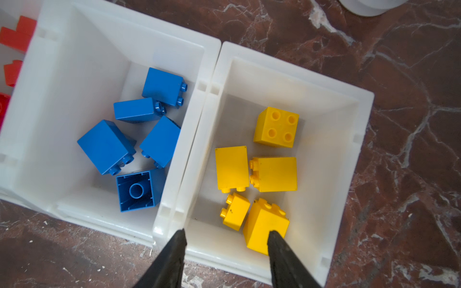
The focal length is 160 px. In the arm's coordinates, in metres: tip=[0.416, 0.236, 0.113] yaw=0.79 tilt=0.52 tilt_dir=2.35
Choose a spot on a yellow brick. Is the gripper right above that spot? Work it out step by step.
Yellow brick: pixel (274, 177)
Going straight down, the gripper lands at: (222, 195)
Gap right in the image ≈ 0.052 m
Gap up in the image ≈ 0.023 m
Image right, in the arm's axes = (cos(yaw), sin(yaw)) = (cos(0.79), sin(0.79)) = (0.704, 0.710)
Image up, in the arm's axes = (-sin(yaw), cos(yaw)) = (-0.710, 0.704)
Move = gap right × image right + gap up × image up = 0.052 × (0.704, 0.710) + 0.023 × (-0.710, 0.704) = (0.020, 0.053) m
New position = tip + move = (0.416, 0.236) + (0.020, 0.053) = (0.436, 0.289) m
Distance to move = √(0.020² + 0.053²) = 0.057 m
Lined up (within 0.02 m)? 0.057 ≥ 0.02, so no
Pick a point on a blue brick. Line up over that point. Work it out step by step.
Blue brick: pixel (108, 148)
Going straight down, the gripper lands at: (222, 195)
Gap right in the image ≈ -0.107 m
Gap up in the image ≈ 0.050 m
Image right, in the arm's axes = (cos(yaw), sin(yaw)) = (cos(0.79), sin(0.79)) = (0.704, 0.710)
Image up, in the arm's axes = (-sin(yaw), cos(yaw)) = (-0.710, 0.704)
Move = gap right × image right + gap up × image up = -0.107 × (0.704, 0.710) + 0.050 × (-0.710, 0.704) = (-0.111, -0.041) m
New position = tip + move = (0.416, 0.236) + (-0.111, -0.041) = (0.305, 0.195) m
Distance to move = √((-0.111)² + (-0.041)²) = 0.118 m
Lined up to begin with (within 0.02 m)? 0.118 ≥ 0.02, so no
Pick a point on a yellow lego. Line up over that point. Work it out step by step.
Yellow lego: pixel (277, 122)
Going straight down, the gripper lands at: (222, 195)
Gap right in the image ≈ 0.053 m
Gap up in the image ≈ 0.074 m
Image right, in the arm's axes = (cos(yaw), sin(yaw)) = (cos(0.79), sin(0.79)) = (0.704, 0.710)
Image up, in the arm's axes = (-sin(yaw), cos(yaw)) = (-0.710, 0.704)
Move = gap right × image right + gap up × image up = 0.053 × (0.704, 0.710) + 0.074 × (-0.710, 0.704) = (-0.015, 0.090) m
New position = tip + move = (0.416, 0.236) + (-0.015, 0.090) = (0.401, 0.326) m
Distance to move = √((-0.015)² + 0.090²) = 0.091 m
Lined up to begin with (within 0.02 m)? 0.091 ≥ 0.02, so no
